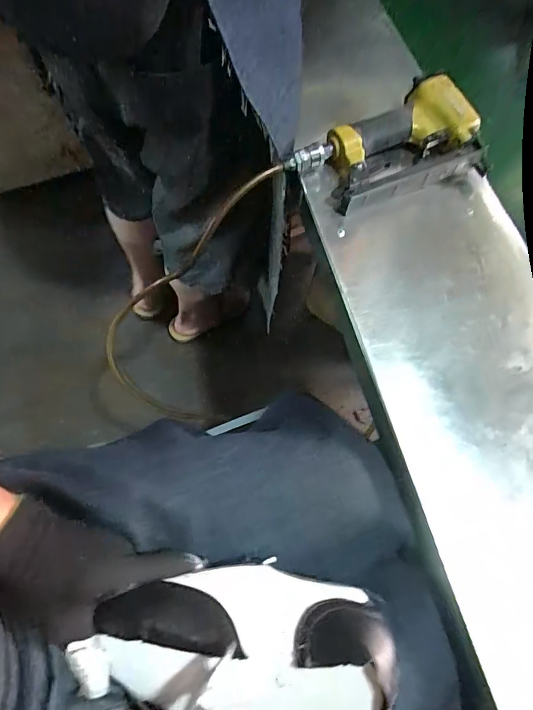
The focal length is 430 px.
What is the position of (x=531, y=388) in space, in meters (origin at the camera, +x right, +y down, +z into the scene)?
(0.251, 0.032, 0.409)

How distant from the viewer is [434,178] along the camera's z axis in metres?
0.507

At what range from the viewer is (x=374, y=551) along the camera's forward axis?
0.373m

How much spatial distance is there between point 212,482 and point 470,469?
0.756 feet

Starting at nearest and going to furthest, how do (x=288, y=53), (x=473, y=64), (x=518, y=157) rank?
(x=288, y=53) < (x=473, y=64) < (x=518, y=157)

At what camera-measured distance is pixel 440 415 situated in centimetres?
39.7

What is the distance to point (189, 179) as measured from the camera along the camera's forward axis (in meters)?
0.679

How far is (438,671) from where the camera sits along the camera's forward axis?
1.113ft

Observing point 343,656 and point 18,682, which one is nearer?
point 343,656

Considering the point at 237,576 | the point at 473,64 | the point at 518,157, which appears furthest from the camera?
the point at 518,157

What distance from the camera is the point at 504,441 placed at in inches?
15.28

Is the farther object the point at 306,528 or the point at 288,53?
the point at 288,53

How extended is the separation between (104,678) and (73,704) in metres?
0.030

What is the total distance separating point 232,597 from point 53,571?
0.141 metres

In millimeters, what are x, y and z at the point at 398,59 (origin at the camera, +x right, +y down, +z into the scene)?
(205, -461, 682)

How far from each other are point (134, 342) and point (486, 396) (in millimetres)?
997

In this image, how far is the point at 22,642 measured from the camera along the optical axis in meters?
0.311

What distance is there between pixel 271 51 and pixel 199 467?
0.436 m

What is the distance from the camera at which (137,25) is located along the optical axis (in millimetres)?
509

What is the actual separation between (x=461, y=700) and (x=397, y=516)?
0.462 ft

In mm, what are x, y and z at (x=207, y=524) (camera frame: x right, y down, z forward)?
(-53, 151, 379)

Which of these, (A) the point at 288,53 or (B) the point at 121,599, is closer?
(B) the point at 121,599

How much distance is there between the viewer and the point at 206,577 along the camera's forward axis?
1.164 ft
